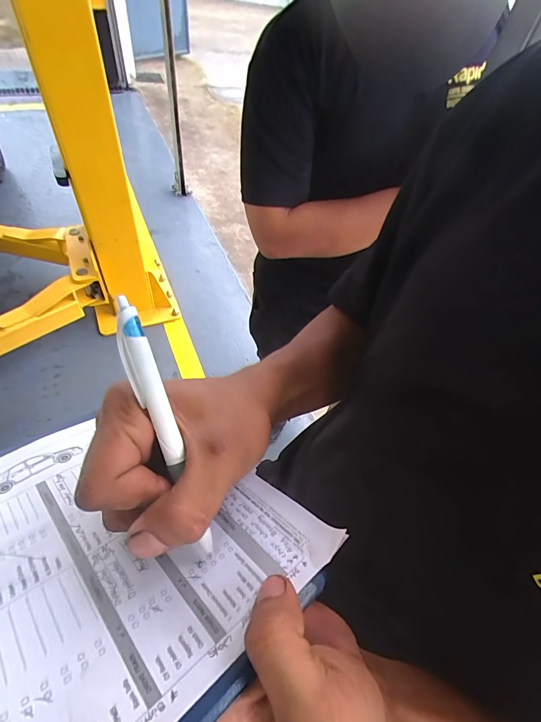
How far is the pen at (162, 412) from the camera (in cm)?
17.9
